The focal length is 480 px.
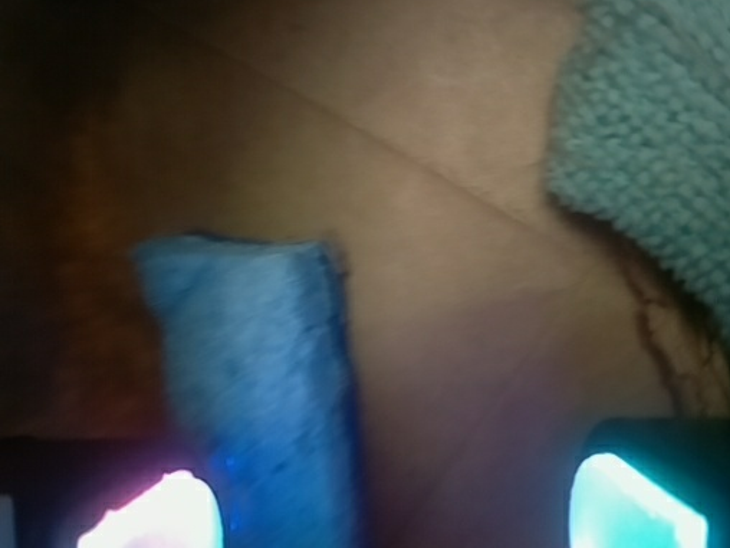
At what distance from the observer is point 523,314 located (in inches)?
3.48

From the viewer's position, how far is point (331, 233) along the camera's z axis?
94 mm

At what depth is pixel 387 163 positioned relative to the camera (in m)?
0.093

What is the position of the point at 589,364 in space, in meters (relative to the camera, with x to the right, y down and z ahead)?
(0.041, 0.016, 0.084)

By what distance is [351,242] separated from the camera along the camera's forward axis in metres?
0.093

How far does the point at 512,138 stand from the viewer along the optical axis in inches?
3.55

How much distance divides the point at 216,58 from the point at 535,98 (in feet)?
0.211

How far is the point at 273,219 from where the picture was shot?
9.6 centimetres

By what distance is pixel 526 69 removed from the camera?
0.294 ft

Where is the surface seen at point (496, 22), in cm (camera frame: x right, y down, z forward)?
(2.5, -4.8, 9.0)

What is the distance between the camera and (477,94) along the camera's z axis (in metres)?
0.091

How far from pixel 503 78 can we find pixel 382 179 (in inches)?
1.16

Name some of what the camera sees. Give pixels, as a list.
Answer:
- blue sponge (262, 396)
- pale teal terry towel (722, 166)

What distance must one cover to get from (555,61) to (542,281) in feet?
0.136
